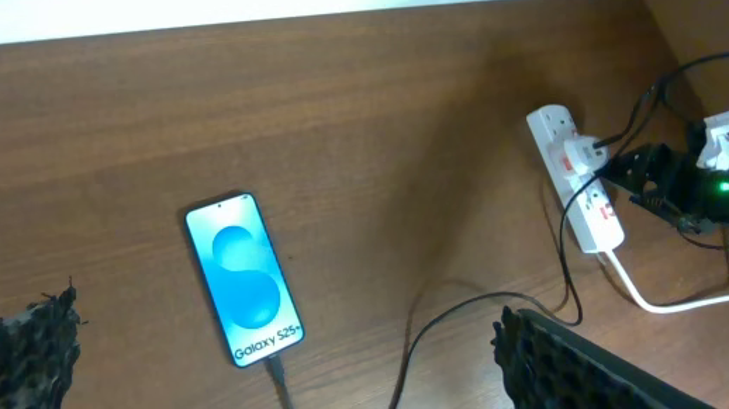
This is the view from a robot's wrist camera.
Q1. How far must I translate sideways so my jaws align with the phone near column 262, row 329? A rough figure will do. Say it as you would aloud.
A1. Thirty-three millimetres left.

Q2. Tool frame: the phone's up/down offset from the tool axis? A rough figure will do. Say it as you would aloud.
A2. Two hundred sixty-two millimetres down.

